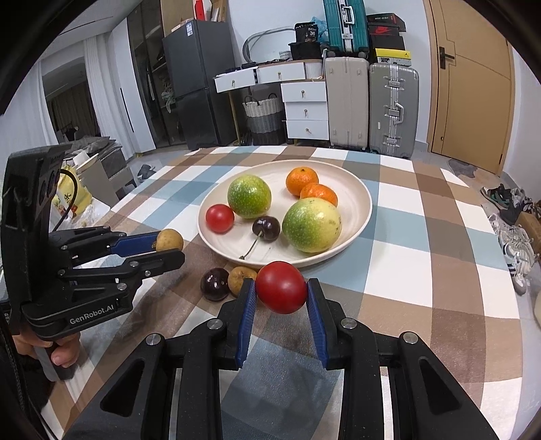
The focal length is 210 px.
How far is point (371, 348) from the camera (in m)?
0.062
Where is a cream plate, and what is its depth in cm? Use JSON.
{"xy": [233, 243], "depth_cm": 21.5}
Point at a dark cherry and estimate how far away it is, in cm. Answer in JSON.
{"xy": [215, 287], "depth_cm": 15.8}
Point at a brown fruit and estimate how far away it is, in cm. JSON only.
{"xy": [235, 278], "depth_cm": 15.8}
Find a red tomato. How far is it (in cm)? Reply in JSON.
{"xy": [280, 286], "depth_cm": 11.0}
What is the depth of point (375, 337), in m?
0.069
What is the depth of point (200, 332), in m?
0.073
